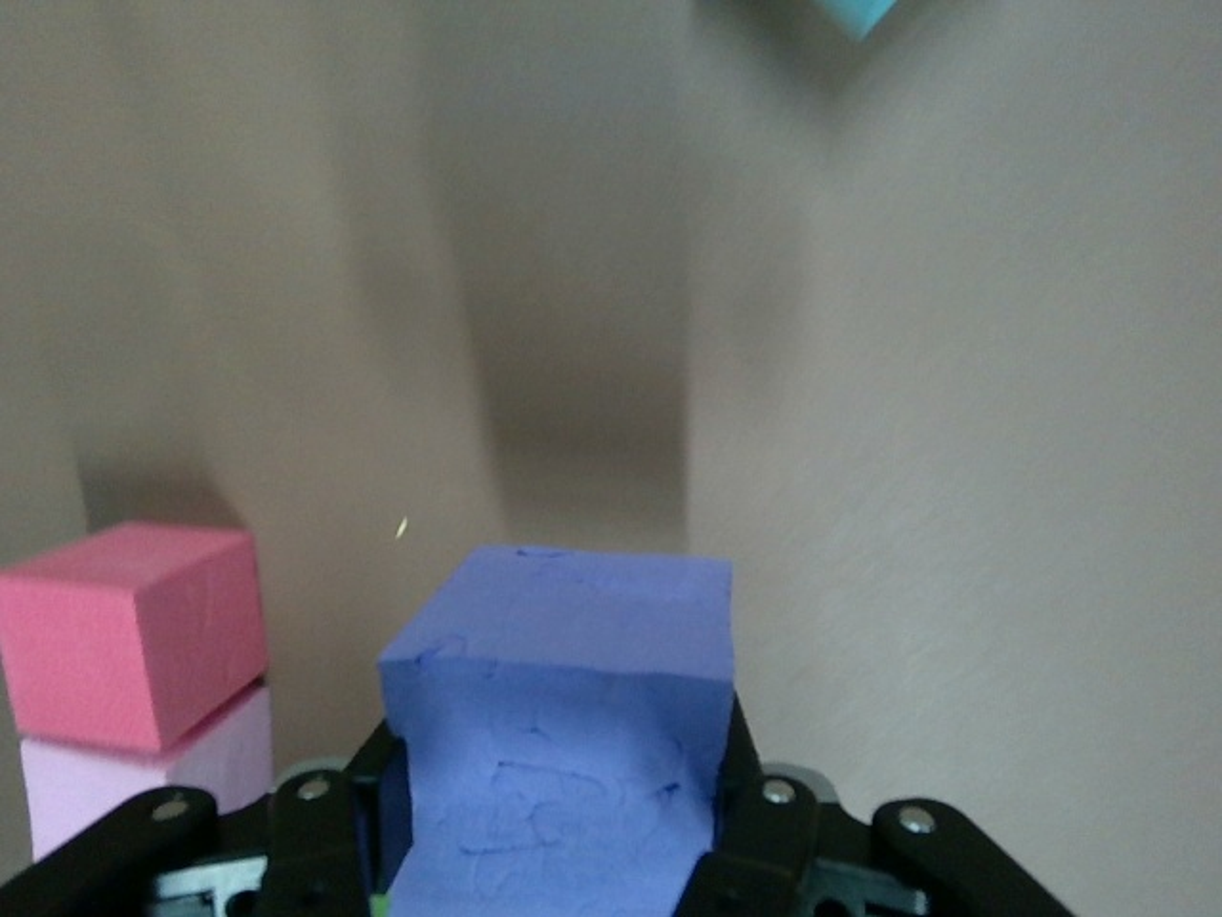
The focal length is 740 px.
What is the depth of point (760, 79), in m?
0.22
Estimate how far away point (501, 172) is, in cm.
24.1
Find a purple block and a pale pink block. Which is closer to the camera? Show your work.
Purple block: at (558, 688), depth: about 12.1 cm
Pale pink block: at (73, 784), depth: about 26.2 cm
Compare the depths: 12.1 < 26.2
Closer: purple block
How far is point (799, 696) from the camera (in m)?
0.27
